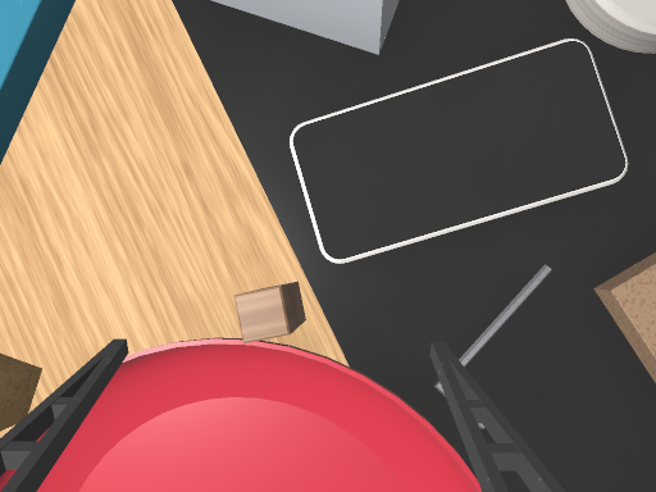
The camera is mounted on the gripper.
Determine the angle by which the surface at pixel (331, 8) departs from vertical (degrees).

0

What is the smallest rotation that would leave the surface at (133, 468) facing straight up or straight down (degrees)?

0

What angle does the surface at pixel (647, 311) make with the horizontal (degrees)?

0

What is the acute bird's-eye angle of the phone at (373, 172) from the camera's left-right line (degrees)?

16

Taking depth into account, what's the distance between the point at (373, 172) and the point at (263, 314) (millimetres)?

90

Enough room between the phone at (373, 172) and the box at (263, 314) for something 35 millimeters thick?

no

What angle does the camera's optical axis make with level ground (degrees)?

85

